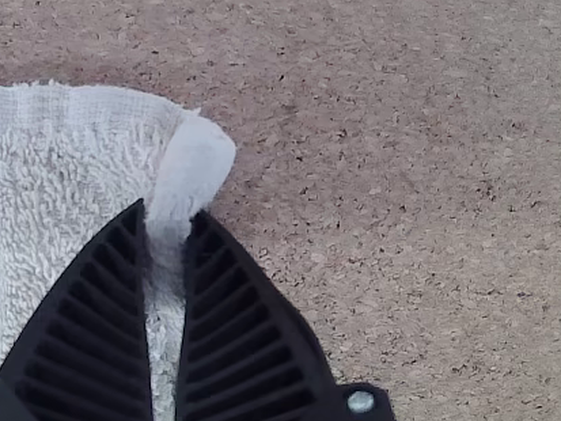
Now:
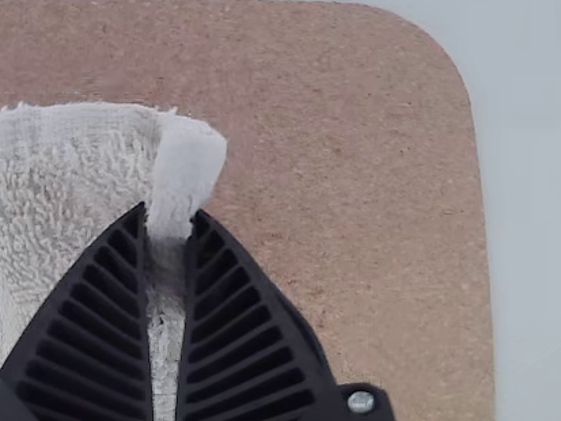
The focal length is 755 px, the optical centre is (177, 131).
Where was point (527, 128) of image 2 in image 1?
out of view
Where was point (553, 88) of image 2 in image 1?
out of view
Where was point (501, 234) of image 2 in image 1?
out of view
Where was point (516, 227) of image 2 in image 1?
out of view
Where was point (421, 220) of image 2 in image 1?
out of view
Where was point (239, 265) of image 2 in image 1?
on the gripper
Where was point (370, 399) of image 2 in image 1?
on the gripper
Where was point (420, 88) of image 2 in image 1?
out of view
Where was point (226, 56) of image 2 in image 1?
out of view
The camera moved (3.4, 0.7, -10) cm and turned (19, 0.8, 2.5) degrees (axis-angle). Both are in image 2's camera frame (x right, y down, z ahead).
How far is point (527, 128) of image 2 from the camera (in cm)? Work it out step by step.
Match in image 1: out of view, so can't triangulate
Estimated depth ≈ 24.4 cm
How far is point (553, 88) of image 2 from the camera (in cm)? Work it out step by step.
Match in image 1: out of view, so can't triangulate
Estimated depth ≈ 25.2 cm
